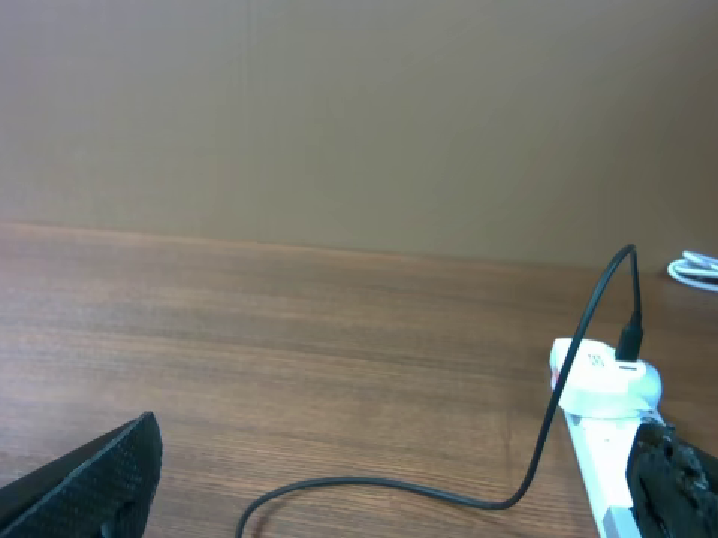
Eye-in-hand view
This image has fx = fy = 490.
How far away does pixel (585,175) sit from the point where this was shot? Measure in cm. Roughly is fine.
56 centimetres
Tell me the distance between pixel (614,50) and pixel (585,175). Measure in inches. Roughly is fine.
5 inches
